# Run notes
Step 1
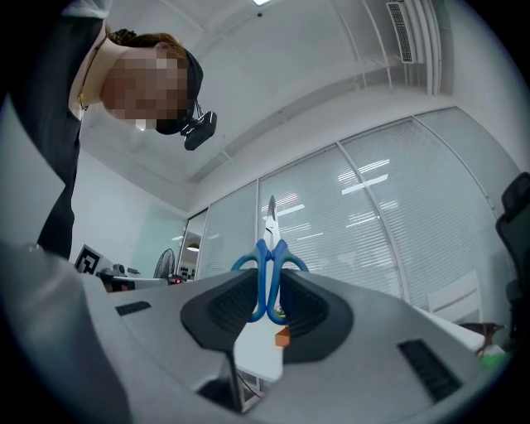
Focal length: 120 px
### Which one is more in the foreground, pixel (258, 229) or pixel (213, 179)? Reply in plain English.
Looks like pixel (258, 229).

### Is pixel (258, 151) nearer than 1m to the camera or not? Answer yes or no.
no

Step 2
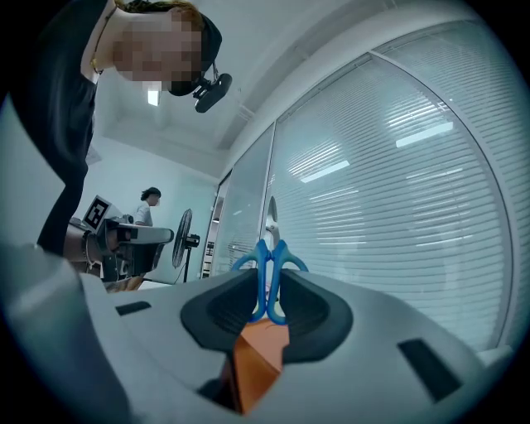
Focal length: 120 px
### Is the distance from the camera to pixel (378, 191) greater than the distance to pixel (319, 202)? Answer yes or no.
no

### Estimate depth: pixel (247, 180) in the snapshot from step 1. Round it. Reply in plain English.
The camera is 1.7m from pixel (247, 180) in the snapshot from step 1.

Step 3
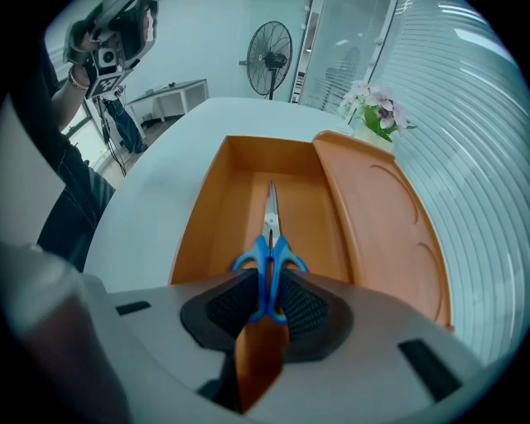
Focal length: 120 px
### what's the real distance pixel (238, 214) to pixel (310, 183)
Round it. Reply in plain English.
Approximately 0.1m.

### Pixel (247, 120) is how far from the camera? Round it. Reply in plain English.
I'd estimate 0.3m.

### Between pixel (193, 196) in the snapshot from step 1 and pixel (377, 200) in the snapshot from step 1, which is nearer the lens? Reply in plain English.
Pixel (377, 200) in the snapshot from step 1 is the nearer one.

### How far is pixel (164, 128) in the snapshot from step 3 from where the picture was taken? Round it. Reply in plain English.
Estimated at 1.6m.

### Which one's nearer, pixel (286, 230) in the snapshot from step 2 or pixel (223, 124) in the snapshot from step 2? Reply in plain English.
Pixel (286, 230) in the snapshot from step 2 is the nearer one.

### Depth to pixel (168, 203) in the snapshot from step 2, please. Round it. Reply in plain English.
About 2.0m from the camera.

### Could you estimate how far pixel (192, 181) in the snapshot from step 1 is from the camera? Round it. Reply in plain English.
It's roughly 2.9m from the lens.

